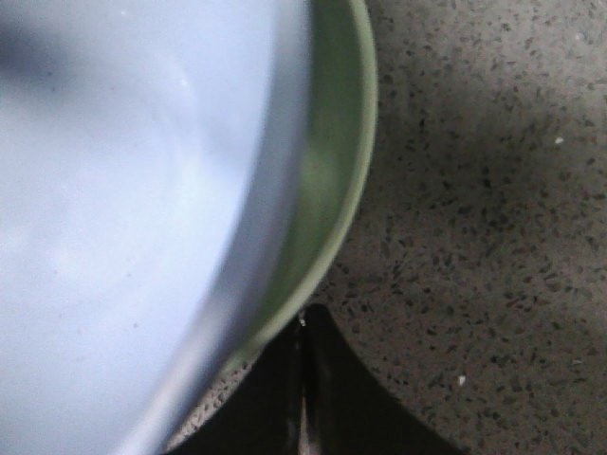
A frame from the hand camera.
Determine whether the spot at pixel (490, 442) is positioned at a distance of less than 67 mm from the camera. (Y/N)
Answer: N
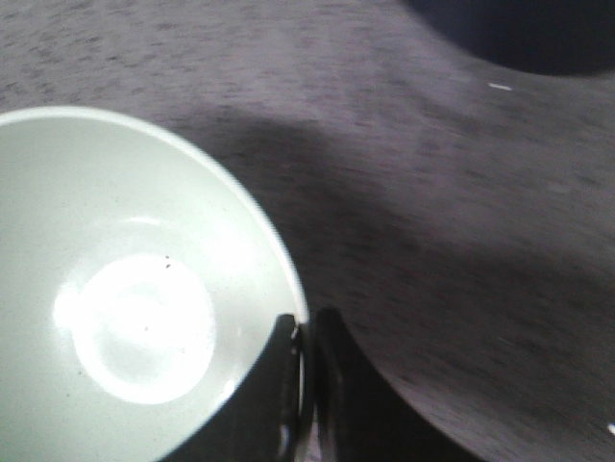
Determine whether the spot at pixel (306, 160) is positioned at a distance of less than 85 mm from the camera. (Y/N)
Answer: N
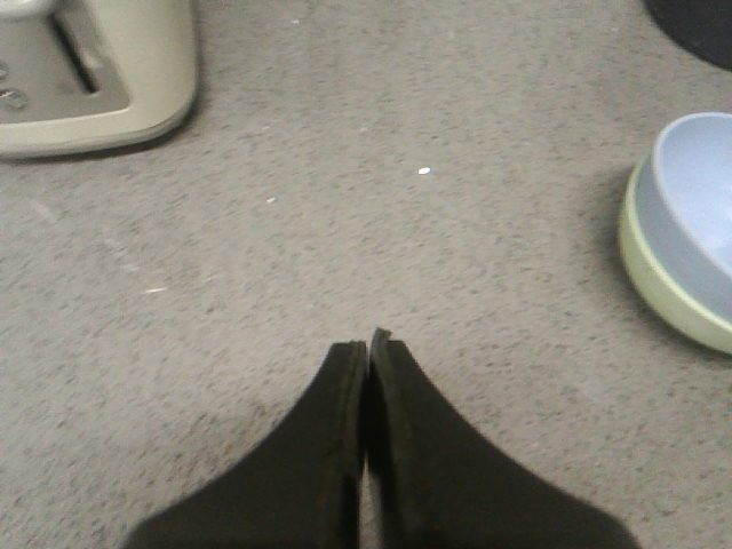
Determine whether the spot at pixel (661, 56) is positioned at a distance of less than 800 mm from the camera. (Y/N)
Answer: Y
